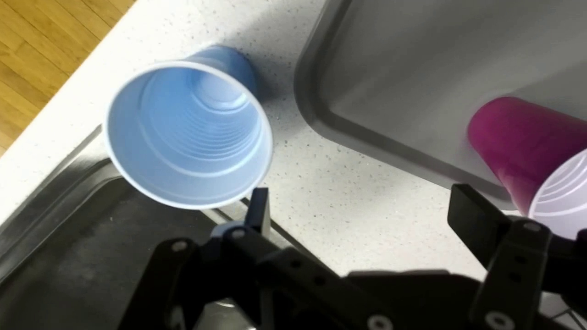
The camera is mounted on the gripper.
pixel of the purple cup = (534, 156)
